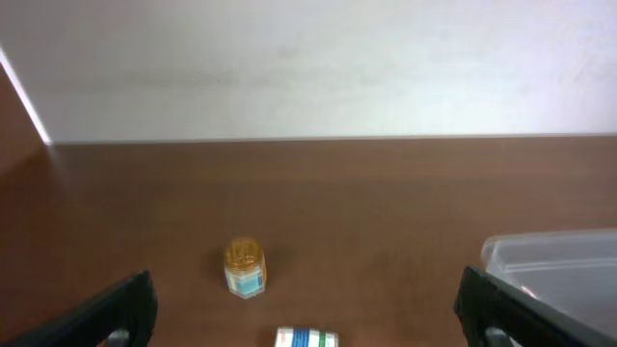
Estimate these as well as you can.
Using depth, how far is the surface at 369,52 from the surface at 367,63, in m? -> about 0.019 meters
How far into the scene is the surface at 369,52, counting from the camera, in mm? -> about 566 millimeters
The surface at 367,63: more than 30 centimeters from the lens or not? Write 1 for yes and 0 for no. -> 1
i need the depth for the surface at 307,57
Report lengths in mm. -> about 570 millimeters
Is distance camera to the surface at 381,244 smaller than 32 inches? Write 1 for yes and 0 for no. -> 1
